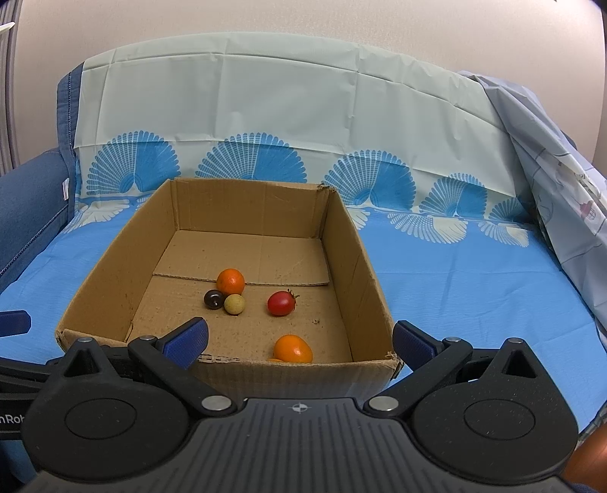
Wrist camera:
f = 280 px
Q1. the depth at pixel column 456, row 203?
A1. 0.751 m

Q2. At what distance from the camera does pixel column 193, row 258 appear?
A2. 0.426 m

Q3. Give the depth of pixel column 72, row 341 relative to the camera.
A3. 0.165 m

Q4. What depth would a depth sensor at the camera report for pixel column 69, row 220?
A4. 0.554 m

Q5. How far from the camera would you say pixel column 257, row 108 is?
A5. 0.586 m

